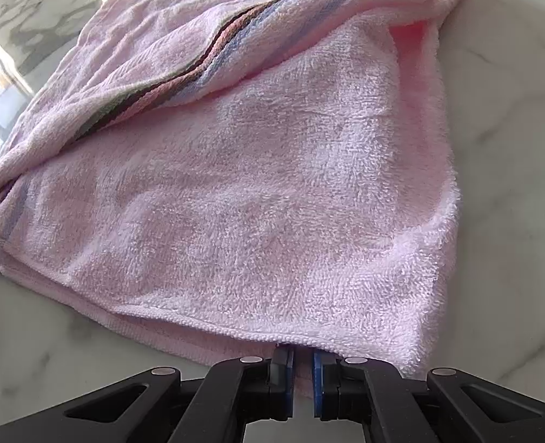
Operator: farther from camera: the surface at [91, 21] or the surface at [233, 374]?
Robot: the surface at [91, 21]
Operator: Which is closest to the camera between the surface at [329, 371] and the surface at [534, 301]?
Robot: the surface at [329, 371]
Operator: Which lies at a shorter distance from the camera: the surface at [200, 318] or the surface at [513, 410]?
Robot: the surface at [513, 410]
